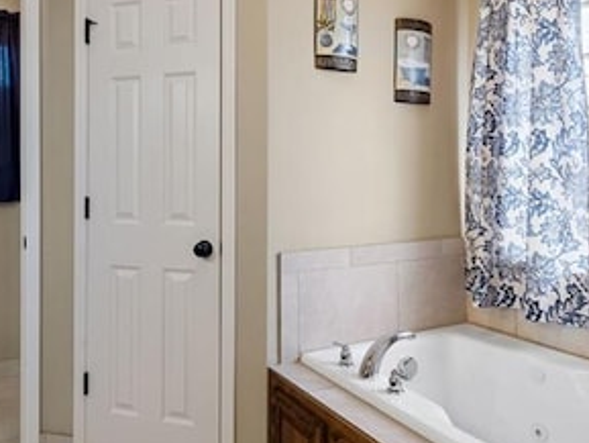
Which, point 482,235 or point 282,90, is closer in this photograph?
point 282,90

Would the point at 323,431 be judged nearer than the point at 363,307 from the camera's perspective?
Yes

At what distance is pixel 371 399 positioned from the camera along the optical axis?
70.8 inches

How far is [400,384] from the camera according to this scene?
185cm

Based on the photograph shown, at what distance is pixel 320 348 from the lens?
2280 millimetres

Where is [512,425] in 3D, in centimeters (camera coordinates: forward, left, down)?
(225, -81, 76)

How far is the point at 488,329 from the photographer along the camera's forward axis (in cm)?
264

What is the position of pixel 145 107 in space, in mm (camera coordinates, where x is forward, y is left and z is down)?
(2232, 616, -472)

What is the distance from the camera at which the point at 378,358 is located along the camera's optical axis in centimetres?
197

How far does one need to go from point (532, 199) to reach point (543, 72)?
488mm

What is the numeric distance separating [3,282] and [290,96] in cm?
231

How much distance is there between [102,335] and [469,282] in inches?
64.2

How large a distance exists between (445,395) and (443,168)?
993 mm

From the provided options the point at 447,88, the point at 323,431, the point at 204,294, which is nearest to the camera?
the point at 323,431

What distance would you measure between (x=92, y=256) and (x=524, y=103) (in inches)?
74.4

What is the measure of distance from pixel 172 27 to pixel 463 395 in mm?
1904

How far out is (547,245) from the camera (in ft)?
7.47

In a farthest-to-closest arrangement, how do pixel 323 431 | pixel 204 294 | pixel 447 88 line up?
pixel 447 88 → pixel 204 294 → pixel 323 431

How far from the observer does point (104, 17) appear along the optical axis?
88.5 inches

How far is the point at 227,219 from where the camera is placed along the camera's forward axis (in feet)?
7.10

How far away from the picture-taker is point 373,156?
2.42 metres

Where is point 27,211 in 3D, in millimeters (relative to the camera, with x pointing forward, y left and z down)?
(2339, 1162, -48)

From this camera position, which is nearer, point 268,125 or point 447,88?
point 268,125
